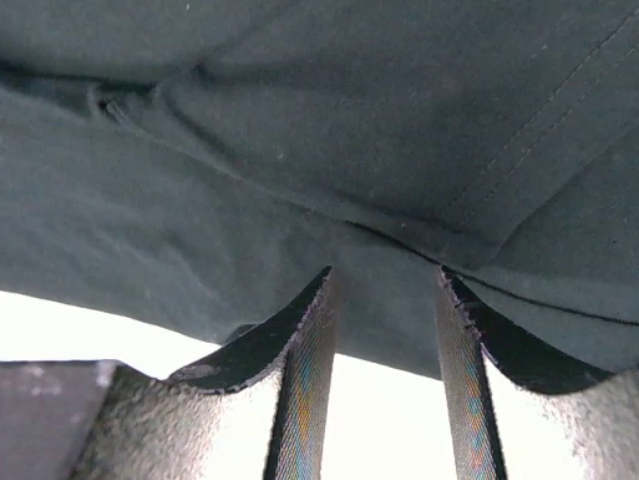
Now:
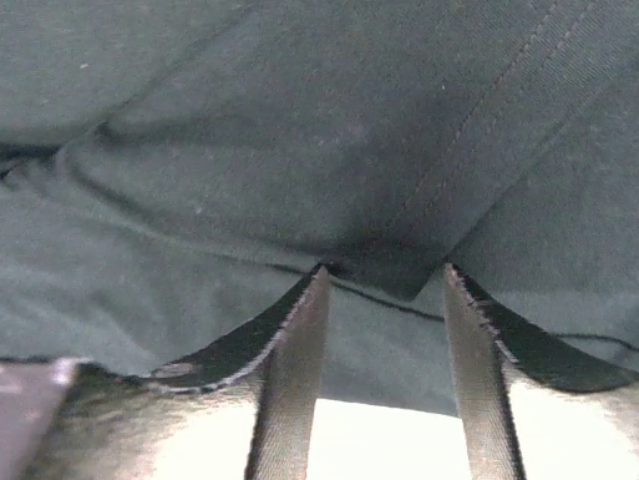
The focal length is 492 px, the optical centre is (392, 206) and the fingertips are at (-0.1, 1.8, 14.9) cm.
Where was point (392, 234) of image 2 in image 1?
[467, 199]
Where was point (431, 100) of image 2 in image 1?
[529, 60]
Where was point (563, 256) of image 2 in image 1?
out of view
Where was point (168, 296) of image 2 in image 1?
[239, 239]
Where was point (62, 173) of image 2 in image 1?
[157, 108]
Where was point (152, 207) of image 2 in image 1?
[237, 148]
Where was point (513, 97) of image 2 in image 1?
[615, 65]
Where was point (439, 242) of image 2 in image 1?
[512, 211]
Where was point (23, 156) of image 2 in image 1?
[120, 90]
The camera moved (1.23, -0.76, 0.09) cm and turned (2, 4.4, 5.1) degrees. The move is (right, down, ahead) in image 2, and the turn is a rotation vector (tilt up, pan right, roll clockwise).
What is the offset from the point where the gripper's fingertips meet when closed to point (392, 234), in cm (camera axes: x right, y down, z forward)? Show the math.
Same point in image 1: (467, 199)
Lens distortion: small
Without the rotation = (467, 199) rotated by (-2, -4.4, -5.1) degrees = (429, 211)
Parallax in x = 429 − 392 = 37 px
Pixels from centre = 429 − 392 = 37 px
Depth = (focal length × move right − pixels from centre × move ahead) ÷ parallax = (492 × 1.23 − 37 × 0.09) ÷ 37 = (605.16 − 3.33) ÷ 37 = 601.83 ÷ 37 = 16.3 cm
Right of the camera = (x − centre x) × depth ÷ focal length = (392 − 392) × 16.3 ÷ 492 = 0.0 cm
Down from the camera = (y − centre y) × depth ÷ focal length = (234 − 206) × 16.3 ÷ 492 = 0.9 cm
From the fingertips = (right, down, depth) − fingertips = (0.0, 0.9, 16.3) − (-0.1, 1.8, 14.9) = (0.1, -0.9, 1.4) cm
Between the fingers? no
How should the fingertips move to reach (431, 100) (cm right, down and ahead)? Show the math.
Same point in image 1: (529, 60)
Lens distortion: small
Without the rotation = (529, 60) rotated by (-2, -4.4, -5.1) degrees = (476, 71)
Parallax in x = 476 − 431 = 45 px
Pixels from centre = 476 − 392 = 84 px
Depth = (focal length × move right − pixels from centre × move ahead) ÷ parallax = (492 × 1.23 − 84 × 0.09) ÷ 45 = (605.16 − 7.56) ÷ 45 = 597.6 ÷ 45 = 13.3 cm
Right of the camera = (x − centre x) × depth ÷ focal length = (431 − 392) × 13.3 ÷ 492 = 1.1 cm
Down from the camera = (y − centre y) × depth ÷ focal length = (100 − 206) × 13.3 ÷ 492 = -2.9 cm
From the fingertips = (right, down, depth) − fingertips = (1.1, -2.9, 13.3) − (-0.1, 1.8, 14.9) = (1.2, -4.7, -1.6) cm
Between the fingers? no
